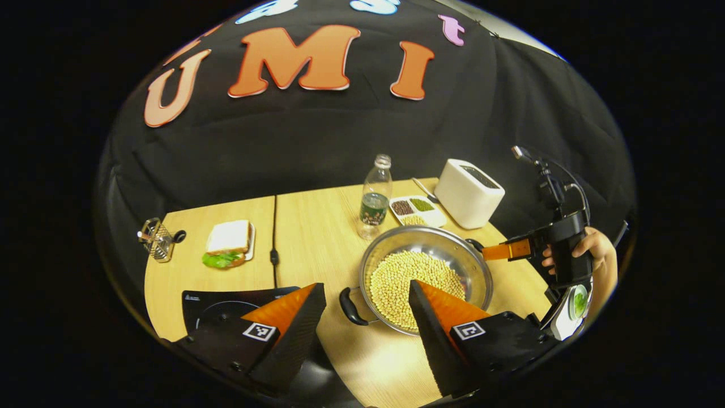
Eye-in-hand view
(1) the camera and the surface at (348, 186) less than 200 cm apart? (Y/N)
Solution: Y
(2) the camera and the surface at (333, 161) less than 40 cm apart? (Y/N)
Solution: N
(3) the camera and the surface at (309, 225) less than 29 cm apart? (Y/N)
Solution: N
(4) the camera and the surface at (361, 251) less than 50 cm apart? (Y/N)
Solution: Y
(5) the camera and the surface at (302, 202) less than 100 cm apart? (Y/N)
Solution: Y
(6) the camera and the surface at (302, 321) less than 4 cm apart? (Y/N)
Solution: N
